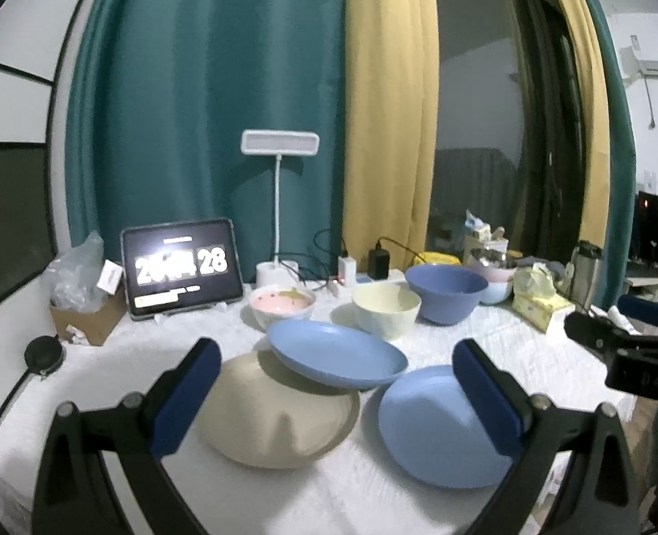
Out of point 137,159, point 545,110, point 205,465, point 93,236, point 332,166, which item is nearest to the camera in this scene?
point 205,465

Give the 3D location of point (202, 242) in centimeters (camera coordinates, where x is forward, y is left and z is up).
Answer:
(54.6, 26.5, 5.2)

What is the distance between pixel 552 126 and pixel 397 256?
1.00 meters

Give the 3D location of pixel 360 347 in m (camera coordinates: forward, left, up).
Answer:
(0.435, -0.050, -0.127)

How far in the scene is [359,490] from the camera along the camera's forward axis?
201 millimetres

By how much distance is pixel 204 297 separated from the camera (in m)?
0.52

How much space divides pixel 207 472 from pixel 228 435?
54 mm

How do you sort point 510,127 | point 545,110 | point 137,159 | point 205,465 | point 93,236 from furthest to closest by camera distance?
point 510,127, point 545,110, point 137,159, point 93,236, point 205,465

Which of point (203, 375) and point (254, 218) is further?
point (254, 218)

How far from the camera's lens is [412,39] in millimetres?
466

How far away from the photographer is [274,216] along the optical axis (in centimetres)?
59.1

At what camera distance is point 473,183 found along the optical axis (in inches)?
42.49

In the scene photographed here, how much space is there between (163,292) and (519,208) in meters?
1.56

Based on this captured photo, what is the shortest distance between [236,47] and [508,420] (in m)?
0.71

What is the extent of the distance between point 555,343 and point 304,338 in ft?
1.50

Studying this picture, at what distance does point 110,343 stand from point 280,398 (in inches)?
12.92

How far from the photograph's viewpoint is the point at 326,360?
1.296ft

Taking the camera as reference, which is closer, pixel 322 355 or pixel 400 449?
pixel 400 449

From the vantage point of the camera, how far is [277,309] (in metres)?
0.52

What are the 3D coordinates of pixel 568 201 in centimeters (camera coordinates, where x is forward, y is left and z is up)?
(87.2, -104.8, 28.3)

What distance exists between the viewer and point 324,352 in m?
0.41

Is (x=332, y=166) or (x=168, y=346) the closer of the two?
(x=168, y=346)

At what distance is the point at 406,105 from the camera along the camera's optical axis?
0.54 metres
